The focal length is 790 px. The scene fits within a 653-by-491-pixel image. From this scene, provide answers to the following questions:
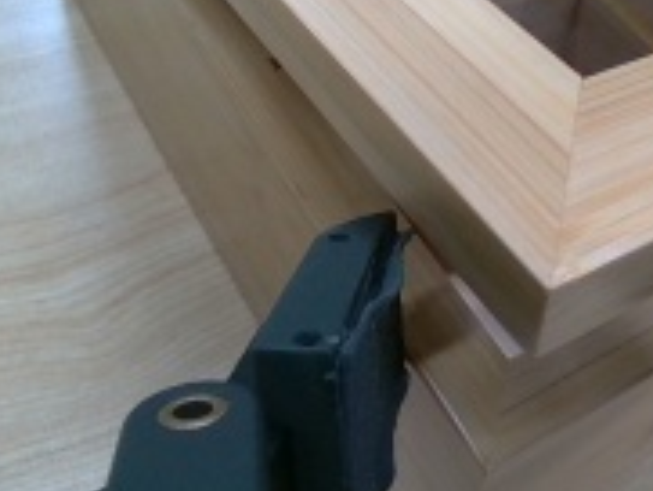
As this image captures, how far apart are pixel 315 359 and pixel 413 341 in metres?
0.028

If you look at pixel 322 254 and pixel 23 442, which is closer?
pixel 322 254

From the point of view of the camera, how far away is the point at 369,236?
0.299ft

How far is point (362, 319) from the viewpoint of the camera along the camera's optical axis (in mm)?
78

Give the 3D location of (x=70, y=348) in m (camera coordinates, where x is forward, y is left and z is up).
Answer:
(0.193, 0.057, -0.024)

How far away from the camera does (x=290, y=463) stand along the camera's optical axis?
2.96 inches

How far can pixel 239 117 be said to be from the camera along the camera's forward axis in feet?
0.487

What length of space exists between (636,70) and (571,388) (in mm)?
40

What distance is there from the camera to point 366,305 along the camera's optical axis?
0.081 meters

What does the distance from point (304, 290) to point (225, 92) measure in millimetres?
77

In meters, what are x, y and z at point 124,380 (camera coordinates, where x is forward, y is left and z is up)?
(0.188, 0.044, -0.031)

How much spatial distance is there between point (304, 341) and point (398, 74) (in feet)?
0.109

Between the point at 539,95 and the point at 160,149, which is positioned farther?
the point at 160,149

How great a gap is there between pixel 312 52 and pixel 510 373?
0.147ft

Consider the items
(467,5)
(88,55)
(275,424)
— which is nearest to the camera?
(275,424)

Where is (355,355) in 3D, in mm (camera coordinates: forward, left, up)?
(74, -3, -10)

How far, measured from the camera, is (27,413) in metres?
0.184

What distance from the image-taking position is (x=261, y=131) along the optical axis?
0.450 feet

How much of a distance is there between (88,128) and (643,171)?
0.185 m

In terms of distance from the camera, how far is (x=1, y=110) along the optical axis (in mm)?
237

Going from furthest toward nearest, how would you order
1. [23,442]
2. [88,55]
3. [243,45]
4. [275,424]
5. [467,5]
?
[88,55], [23,442], [243,45], [467,5], [275,424]

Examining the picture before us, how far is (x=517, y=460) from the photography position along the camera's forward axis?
9.6cm

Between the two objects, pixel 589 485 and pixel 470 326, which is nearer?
pixel 470 326
